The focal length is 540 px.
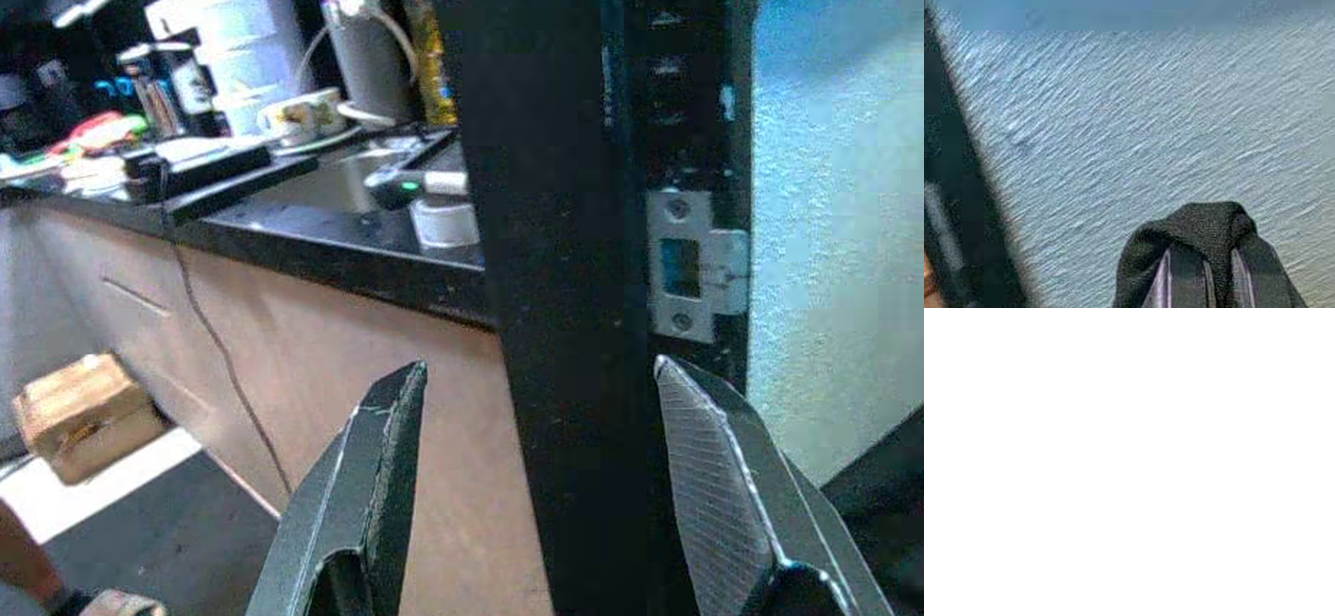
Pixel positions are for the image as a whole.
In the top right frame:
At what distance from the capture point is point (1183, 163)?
9.89 inches

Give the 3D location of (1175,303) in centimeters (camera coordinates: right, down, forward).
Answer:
(0.7, 2.2, 7.8)

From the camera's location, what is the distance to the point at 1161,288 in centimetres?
8.2

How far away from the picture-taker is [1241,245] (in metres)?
0.09

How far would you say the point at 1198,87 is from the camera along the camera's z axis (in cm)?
24.7

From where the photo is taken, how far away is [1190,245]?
0.292 feet

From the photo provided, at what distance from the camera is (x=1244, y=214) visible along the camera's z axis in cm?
9.6

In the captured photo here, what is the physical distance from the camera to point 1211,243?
0.09 metres

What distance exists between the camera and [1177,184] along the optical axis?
251 millimetres
